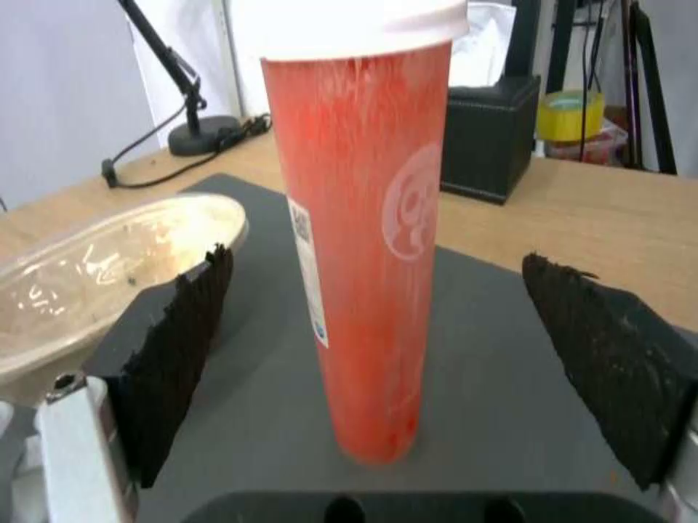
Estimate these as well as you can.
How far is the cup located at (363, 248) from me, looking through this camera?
14.4 cm

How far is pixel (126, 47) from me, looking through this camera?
99.6 cm

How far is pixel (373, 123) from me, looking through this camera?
11.9 cm

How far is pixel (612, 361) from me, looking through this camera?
8.5 cm

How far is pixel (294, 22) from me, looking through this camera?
10.8 cm

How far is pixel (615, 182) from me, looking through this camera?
44.1 cm

